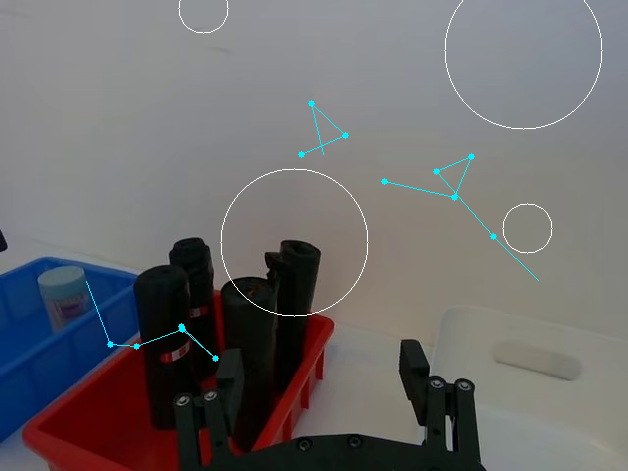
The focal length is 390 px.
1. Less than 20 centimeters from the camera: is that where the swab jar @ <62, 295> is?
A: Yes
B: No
B
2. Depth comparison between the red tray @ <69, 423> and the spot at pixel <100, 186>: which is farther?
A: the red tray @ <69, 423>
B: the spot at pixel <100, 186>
B
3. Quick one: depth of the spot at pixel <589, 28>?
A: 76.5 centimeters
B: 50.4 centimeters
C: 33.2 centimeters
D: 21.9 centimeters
C
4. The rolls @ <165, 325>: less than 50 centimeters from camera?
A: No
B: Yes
B
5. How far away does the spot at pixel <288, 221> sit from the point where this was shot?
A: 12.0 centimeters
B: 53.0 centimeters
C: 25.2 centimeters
B
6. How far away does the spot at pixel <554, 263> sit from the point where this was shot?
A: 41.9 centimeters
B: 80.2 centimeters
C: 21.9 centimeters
A
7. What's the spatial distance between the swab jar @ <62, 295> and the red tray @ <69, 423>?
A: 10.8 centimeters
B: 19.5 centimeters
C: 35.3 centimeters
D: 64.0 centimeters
B
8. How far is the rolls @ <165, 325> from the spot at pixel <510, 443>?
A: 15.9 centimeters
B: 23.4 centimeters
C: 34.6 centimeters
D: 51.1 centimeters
C
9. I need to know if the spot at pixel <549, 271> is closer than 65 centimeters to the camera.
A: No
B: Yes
B
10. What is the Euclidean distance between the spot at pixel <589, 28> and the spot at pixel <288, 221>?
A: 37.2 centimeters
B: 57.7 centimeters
A
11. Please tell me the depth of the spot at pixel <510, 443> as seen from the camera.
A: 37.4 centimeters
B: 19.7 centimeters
A
